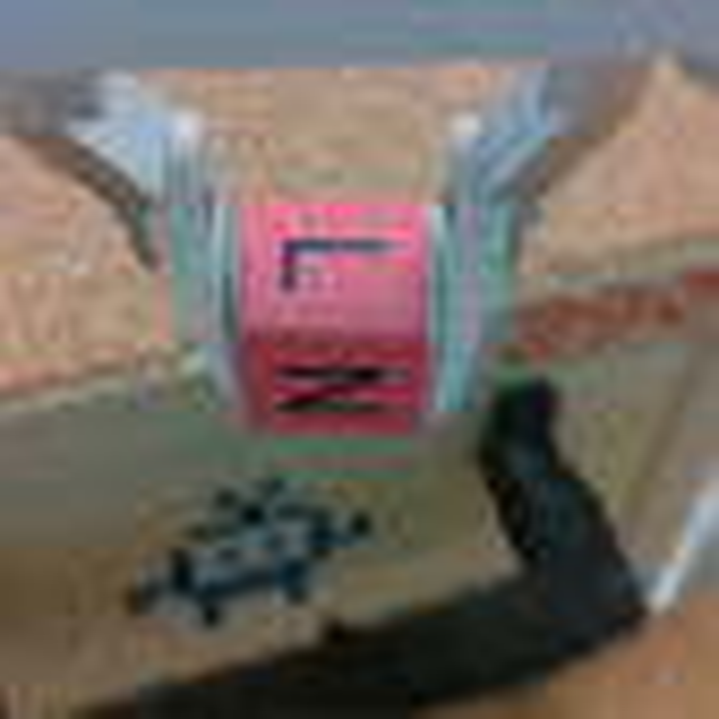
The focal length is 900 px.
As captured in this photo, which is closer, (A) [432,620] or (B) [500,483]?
(A) [432,620]

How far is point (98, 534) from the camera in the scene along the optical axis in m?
0.277

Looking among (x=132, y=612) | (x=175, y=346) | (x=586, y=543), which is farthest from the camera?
(x=132, y=612)

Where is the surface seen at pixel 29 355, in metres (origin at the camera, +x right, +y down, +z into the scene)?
(-0.086, -0.001, 0.231)

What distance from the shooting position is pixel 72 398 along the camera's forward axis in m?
0.231

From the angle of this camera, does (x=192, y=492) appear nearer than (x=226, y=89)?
Yes

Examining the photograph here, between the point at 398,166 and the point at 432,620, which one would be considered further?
the point at 398,166

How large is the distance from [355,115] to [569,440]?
0.143 meters

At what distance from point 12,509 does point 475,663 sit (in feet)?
0.445

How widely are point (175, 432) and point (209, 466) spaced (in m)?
0.022

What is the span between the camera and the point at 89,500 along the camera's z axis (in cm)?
26.4

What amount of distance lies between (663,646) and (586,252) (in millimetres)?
231

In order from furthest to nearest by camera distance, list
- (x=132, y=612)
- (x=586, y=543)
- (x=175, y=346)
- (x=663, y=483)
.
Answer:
1. (x=663, y=483)
2. (x=132, y=612)
3. (x=586, y=543)
4. (x=175, y=346)

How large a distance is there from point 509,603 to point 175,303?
12.8cm

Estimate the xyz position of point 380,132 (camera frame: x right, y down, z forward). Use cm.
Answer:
(0.4, -8.0, 31.5)

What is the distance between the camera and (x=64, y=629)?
0.305 metres

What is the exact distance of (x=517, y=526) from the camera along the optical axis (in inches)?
11.40

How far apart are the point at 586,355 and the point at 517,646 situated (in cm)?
10.1

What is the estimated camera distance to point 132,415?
0.245 metres

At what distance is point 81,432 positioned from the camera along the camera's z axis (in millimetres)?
242

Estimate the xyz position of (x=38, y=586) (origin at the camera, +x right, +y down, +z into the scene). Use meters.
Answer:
(-0.103, 0.071, 0.283)

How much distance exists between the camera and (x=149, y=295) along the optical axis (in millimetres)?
249

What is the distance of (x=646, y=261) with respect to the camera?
11.09 inches
